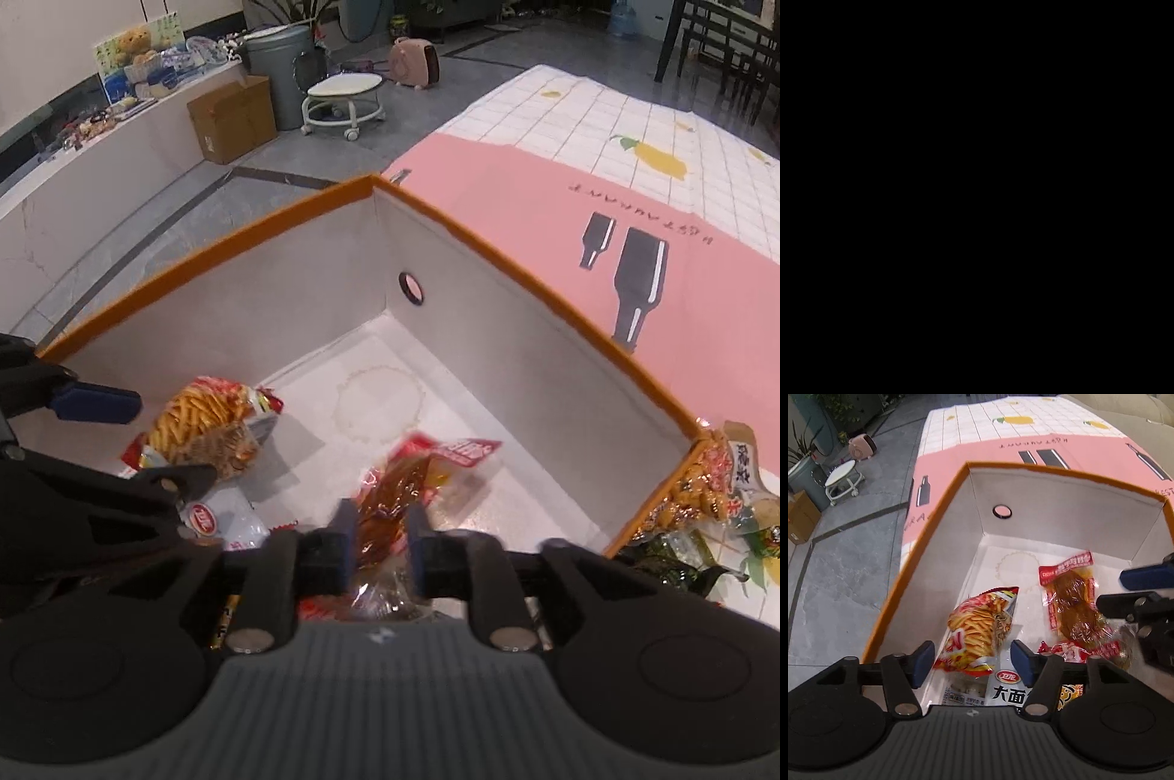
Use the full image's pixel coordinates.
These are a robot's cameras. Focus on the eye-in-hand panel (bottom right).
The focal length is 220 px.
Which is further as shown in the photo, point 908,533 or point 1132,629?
point 908,533

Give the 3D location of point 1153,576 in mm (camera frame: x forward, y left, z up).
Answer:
(126, -126, 9)

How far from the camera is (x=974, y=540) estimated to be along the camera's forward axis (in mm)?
268

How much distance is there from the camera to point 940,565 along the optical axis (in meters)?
0.20

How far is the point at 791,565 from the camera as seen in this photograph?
40.17 inches

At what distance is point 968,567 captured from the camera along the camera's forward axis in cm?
26.8

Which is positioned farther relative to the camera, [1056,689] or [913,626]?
[913,626]

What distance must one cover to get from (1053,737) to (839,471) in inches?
63.99

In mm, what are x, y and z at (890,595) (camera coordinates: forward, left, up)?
(137, 59, -5)

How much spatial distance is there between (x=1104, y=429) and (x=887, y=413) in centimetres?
334.6

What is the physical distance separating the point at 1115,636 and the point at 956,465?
1.362ft

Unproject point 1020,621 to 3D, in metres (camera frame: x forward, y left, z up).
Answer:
(0.234, -0.042, -0.037)

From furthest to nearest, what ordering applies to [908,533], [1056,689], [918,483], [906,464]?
[906,464] → [918,483] → [908,533] → [1056,689]

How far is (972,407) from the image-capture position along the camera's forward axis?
2.053ft

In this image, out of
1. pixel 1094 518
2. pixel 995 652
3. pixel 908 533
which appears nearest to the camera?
pixel 995 652

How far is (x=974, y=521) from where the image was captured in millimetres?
254

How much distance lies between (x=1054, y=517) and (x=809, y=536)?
59.05 inches

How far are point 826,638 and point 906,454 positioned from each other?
1.31 meters

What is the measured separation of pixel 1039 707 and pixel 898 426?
2.65 meters

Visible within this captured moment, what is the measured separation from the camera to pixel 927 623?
0.19 meters

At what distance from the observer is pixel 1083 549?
0.859 feet

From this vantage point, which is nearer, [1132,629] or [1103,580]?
[1132,629]

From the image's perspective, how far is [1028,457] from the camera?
0.39m
